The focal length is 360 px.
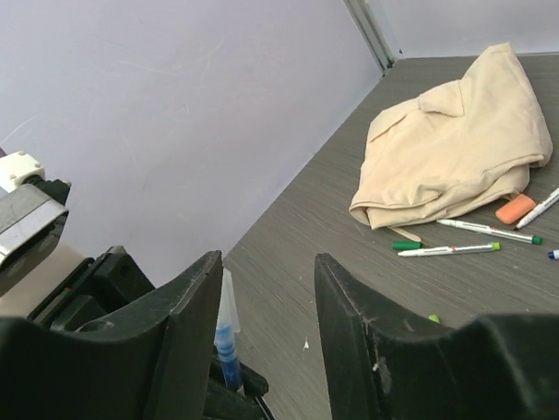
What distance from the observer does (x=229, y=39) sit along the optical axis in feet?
2.353

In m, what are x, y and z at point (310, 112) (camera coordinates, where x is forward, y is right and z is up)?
(0.858, 0.073, 0.230)

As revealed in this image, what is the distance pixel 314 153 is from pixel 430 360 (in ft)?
2.855

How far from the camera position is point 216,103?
0.745 meters

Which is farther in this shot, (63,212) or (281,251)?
(281,251)

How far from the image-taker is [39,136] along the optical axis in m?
0.615

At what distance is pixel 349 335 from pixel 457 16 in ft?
2.547

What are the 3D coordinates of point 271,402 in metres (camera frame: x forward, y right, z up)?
(0.505, -0.011, -0.273)

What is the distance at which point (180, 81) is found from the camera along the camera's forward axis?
699mm

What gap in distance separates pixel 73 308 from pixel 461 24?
784mm

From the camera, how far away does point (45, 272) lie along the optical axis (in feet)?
0.634

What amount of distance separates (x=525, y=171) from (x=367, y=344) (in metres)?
0.495

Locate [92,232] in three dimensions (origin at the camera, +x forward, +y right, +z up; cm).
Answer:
(70.5, -36.9, -4.4)

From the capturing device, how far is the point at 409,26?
780mm

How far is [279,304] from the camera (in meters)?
0.611

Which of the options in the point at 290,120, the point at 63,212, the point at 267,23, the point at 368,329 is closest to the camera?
the point at 368,329

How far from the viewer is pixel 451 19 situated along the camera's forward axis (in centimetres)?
69.4

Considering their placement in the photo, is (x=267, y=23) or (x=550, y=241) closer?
(x=550, y=241)

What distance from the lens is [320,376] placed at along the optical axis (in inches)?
19.11

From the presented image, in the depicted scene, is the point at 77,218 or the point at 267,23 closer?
the point at 77,218

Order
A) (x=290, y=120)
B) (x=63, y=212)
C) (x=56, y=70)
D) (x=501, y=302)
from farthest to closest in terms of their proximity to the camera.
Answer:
(x=290, y=120)
(x=56, y=70)
(x=501, y=302)
(x=63, y=212)

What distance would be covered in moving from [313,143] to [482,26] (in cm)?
40.4

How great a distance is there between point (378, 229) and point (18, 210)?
505 mm
